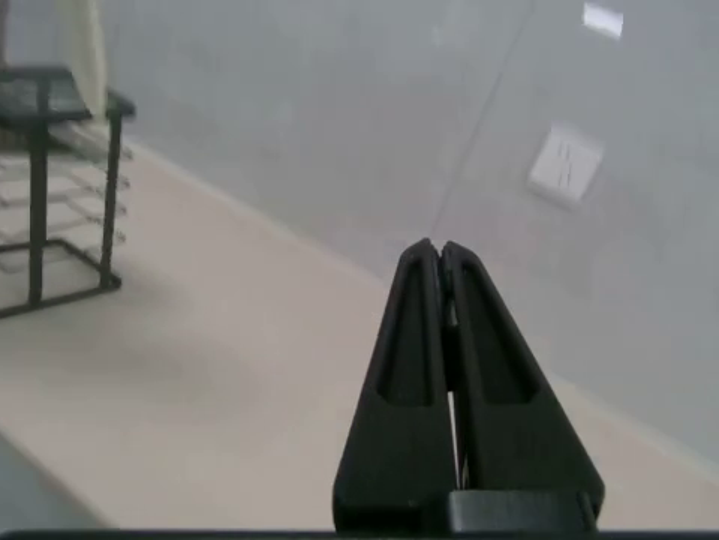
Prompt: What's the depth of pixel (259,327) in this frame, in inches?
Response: 24.5 in

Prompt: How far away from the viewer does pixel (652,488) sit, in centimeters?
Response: 60.0 cm

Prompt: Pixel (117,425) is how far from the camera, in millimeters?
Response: 430 mm

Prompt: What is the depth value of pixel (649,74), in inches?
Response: 23.7 in

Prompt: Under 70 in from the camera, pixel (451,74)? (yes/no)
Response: yes

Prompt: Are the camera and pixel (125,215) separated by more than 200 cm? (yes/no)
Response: no

